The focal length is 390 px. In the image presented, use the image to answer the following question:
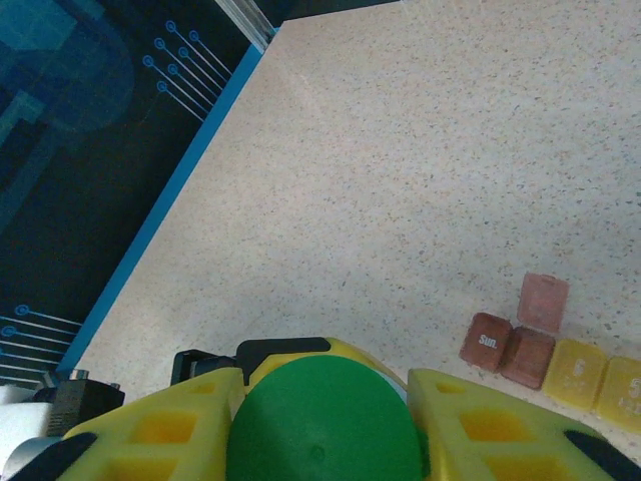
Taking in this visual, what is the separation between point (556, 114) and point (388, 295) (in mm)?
226

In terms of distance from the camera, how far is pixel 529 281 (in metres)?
0.268

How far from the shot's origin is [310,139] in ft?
1.752

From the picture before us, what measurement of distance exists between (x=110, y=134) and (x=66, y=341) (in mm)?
361

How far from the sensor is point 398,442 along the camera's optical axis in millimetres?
73

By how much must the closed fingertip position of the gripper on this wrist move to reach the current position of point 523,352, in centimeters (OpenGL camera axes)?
(14.0, -4.1, -18.1)

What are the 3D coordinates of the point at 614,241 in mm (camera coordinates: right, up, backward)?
(218, 3, -289)

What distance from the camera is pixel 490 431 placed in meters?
0.063

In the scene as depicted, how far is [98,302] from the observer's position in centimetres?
68.3

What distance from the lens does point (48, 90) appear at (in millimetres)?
561

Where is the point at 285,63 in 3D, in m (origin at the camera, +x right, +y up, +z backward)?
(-0.061, 0.304, -0.657)

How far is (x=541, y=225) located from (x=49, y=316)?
0.719 meters

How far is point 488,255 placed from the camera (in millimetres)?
336

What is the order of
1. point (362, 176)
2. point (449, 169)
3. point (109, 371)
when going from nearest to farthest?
point (449, 169) → point (362, 176) → point (109, 371)

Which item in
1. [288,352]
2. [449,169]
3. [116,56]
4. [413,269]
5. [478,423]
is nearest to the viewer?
[478,423]

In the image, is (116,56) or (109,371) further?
(116,56)

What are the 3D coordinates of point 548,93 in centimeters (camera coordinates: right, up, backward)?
(21.5, 14.3, -36.9)

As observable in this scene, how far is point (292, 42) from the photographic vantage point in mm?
673

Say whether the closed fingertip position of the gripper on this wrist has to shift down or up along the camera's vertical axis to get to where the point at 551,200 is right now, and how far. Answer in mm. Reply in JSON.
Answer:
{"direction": "up", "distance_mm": 71}

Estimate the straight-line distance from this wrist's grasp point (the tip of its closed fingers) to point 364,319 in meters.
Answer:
0.287

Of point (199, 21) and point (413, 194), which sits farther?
point (199, 21)

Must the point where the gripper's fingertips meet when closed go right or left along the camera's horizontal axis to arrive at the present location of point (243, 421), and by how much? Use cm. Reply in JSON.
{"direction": "left", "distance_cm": 1.7}

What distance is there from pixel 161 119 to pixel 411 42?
442mm

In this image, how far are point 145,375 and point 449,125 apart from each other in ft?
1.591

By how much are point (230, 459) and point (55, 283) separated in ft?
2.288

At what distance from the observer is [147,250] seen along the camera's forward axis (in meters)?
0.647
